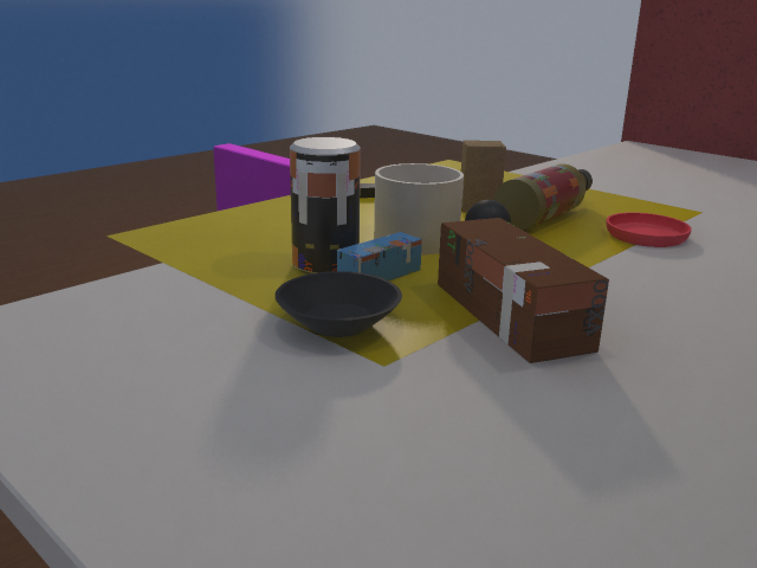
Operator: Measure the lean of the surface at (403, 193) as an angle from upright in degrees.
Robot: Around 0°
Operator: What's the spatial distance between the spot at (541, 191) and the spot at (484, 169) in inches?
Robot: Around 3.6 inches
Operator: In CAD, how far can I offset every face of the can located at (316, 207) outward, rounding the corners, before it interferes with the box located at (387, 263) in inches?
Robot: Around 0.4 inches
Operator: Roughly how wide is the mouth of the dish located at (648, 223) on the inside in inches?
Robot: Around 3.4 inches
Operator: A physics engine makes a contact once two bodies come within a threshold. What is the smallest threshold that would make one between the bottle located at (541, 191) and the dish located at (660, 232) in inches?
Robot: Around 1.9 inches
